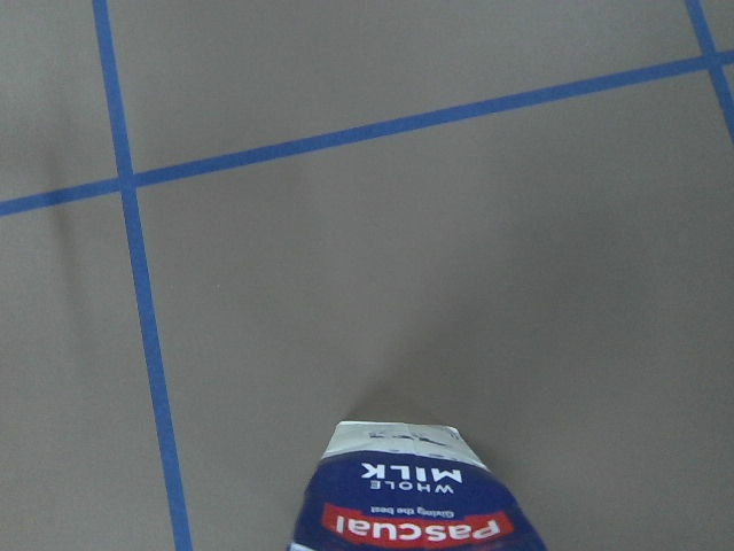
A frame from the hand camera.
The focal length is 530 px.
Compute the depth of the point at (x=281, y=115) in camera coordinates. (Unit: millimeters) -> 358 mm
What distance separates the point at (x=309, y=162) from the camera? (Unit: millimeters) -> 353 mm
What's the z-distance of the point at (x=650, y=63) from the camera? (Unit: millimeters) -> 358 mm
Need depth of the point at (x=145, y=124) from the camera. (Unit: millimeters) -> 359 mm
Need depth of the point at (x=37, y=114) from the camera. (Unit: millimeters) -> 361 mm
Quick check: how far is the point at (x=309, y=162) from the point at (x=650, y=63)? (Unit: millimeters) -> 239 mm
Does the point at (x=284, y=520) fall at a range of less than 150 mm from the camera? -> no
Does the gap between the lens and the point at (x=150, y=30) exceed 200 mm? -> yes
